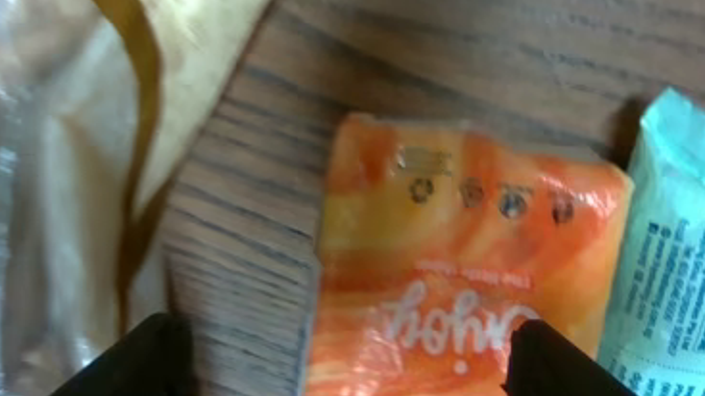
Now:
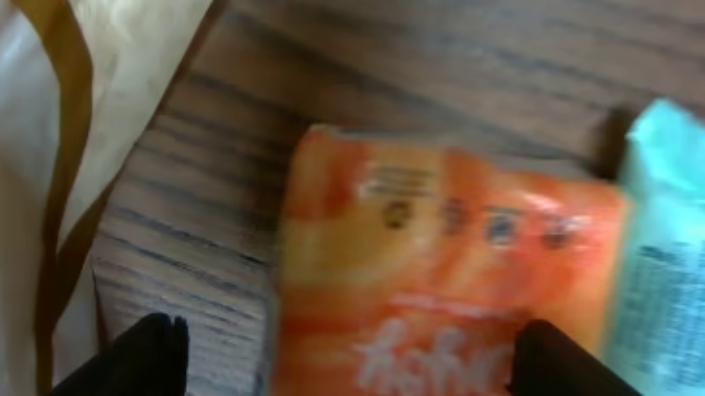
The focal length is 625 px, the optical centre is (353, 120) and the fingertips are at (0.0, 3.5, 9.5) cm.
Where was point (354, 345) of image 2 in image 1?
[383, 304]
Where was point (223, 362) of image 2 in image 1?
[275, 323]
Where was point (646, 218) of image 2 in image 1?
[651, 197]
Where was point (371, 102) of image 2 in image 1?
[404, 93]
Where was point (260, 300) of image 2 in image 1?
[305, 268]
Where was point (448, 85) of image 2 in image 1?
[475, 78]
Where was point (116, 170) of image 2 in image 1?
[182, 151]
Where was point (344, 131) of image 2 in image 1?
[377, 118]
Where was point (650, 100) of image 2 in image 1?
[661, 91]
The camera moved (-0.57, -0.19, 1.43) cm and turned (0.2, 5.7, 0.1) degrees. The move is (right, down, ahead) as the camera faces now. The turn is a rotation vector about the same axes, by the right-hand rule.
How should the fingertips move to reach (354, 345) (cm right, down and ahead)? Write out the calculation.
Match in image 1: (383, 304)
Lens distortion: small
Corrected for the turn = (383, 304) rotated by (-0.2, -5.7, -0.1) degrees = (321, 306)
Shift in y = 306 − 345 = -39 px
Pixels from centre = 306 − 120 = 186 px
Depth = (focal length × move down − pixels from centre × move ahead) ÷ shift = (625 × (-0.19) − 186 × 1.43) ÷ (-39) = (-118.75 − 265.98) ÷ (-39) = -384.73 ÷ (-39) = 9.9 cm
Right of the camera = (x − centre x) × depth ÷ focal length = (354 − 353) × 9.9 ÷ 625 = 0.0 cm
Down from the camera = (y − centre y) × depth ÷ focal length = (345 − 120) × 9.9 ÷ 625 = 3.6 cm
From the fingertips = (right, down, depth) − fingertips = (0.0, 3.6, 9.9) − (0.0, 3.5, 9.5) = (0.0, 0.1, 0.4) cm
If I closed now, would that point be between the fingertips? yes
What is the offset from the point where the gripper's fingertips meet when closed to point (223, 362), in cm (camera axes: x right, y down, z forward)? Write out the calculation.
Match in image 1: (275, 323)
Lens distortion: small
Corrected for the turn = (275, 323) rotated by (-0.2, -5.7, -0.1) degrees = (211, 329)
Shift in y = 329 − 362 = -33 px
Pixels from centre = 329 − 120 = 209 px
Depth = (focal length × move down − pixels from centre × move ahead) ÷ shift = (625 × (-0.19) − 209 × 1.43) ÷ (-33) = (-118.75 − 298.87) ÷ (-33) = -417.62 ÷ (-33) = 12.7 cm
Right of the camera = (x − centre x) × depth ÷ focal length = (223 − 353) × 12.7 ÷ 625 = -2.6 cm
Down from the camera = (y − centre y) × depth ÷ focal length = (362 − 120) × 12.7 ÷ 625 = 4.9 cm
From the fingertips = (right, down, depth) − fingertips = (-2.6, 4.9, 12.7) − (0.0, 3.5, 9.5) = (-2.6, 1.4, 3.2) cm
If I closed now, would that point be between the fingertips? no
